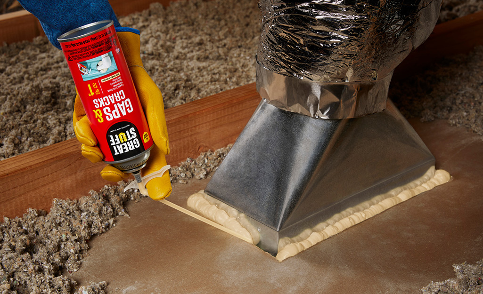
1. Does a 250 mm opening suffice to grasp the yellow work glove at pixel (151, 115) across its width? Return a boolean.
true
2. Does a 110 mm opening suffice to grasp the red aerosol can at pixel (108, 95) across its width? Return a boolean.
true
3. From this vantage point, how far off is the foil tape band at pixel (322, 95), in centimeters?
90.2 cm
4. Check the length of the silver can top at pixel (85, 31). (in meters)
0.066 m
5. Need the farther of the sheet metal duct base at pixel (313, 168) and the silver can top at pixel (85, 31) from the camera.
the sheet metal duct base
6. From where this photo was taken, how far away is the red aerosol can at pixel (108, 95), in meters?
0.748 m
